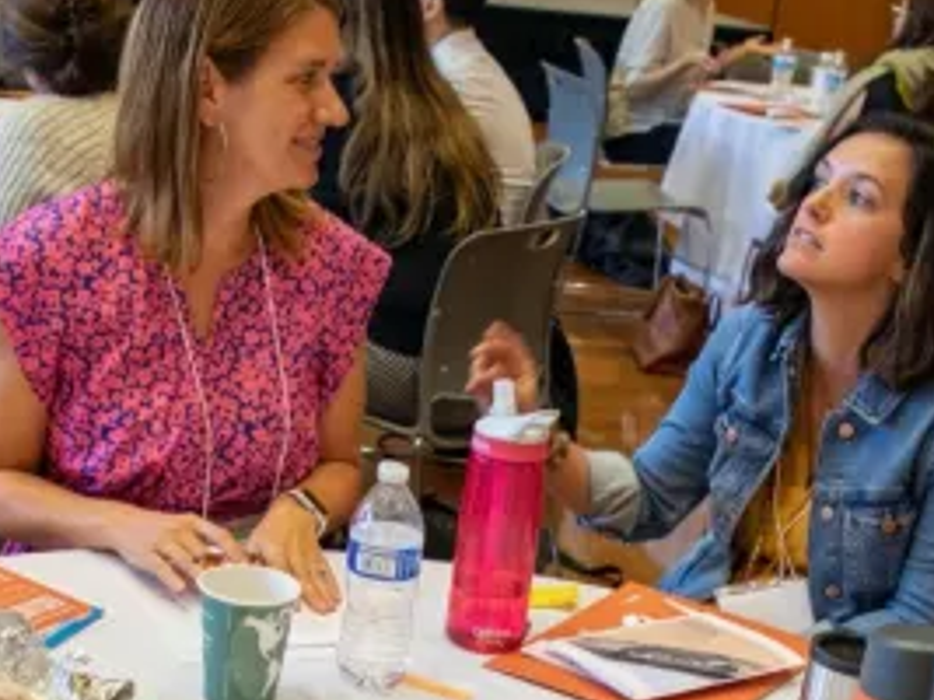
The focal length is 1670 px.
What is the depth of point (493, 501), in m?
1.758
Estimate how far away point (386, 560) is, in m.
1.699
